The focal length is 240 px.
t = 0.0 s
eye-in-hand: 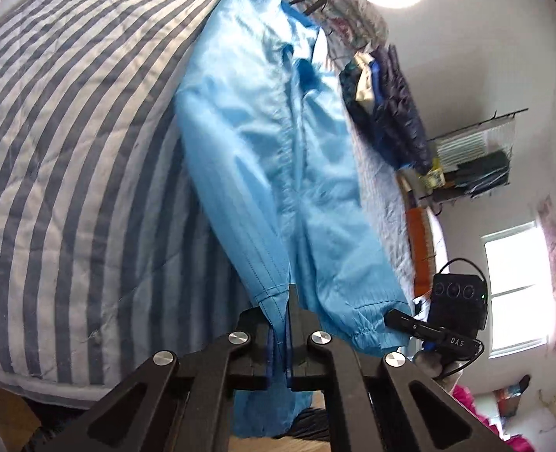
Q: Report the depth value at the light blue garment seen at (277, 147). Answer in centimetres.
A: 26.4 cm.
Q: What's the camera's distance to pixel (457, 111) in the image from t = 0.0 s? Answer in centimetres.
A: 168.4 cm.
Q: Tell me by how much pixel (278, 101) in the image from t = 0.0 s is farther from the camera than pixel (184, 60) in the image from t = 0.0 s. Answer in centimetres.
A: 9.3 cm.
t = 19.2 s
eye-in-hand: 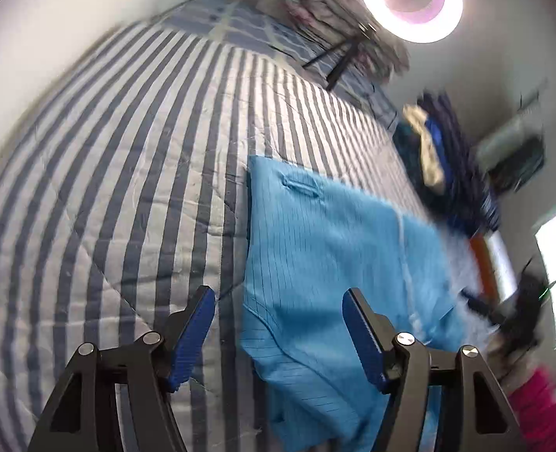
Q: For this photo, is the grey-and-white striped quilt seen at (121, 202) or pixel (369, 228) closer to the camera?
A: The grey-and-white striped quilt seen at (121, 202).
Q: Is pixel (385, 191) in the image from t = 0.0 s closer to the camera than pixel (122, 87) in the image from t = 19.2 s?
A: No.
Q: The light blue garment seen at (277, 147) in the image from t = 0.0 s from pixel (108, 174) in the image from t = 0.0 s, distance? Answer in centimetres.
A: 18.4 cm.
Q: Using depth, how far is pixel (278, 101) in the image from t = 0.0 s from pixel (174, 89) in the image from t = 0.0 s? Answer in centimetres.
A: 14.9 cm.
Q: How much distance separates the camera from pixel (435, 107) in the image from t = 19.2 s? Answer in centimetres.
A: 41.3 cm.
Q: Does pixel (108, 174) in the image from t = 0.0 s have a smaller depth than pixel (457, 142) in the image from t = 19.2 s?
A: Yes.
